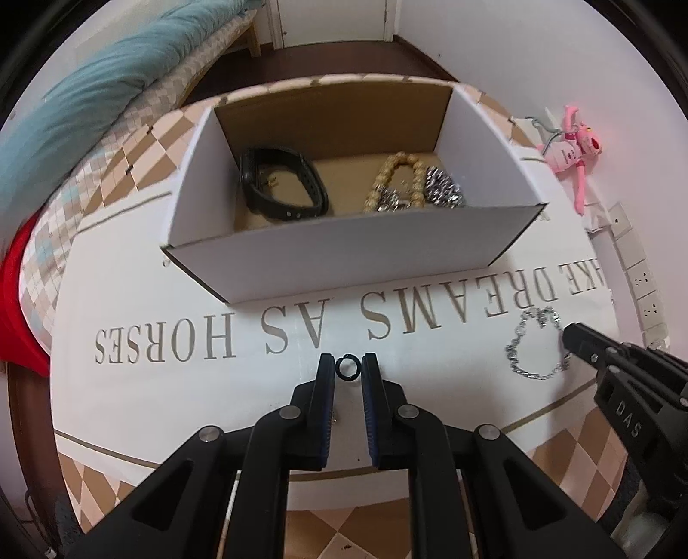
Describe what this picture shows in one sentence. A black two-jawed gripper holds a small dark ring above a table covered with white printed paper and a checked pattern, where an open box holds a black strap and some beaded and silvery jewellery.
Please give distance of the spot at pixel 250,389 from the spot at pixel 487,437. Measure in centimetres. 12.4 cm
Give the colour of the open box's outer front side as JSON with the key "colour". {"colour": "white"}
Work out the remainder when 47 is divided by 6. The remainder when 47 is divided by 6 is 5.
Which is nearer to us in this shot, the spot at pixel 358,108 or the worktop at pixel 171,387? the worktop at pixel 171,387
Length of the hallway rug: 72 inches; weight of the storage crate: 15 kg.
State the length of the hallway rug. The hallway rug is 72 inches long.
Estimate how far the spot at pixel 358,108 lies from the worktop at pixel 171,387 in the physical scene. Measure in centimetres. 23.0 cm
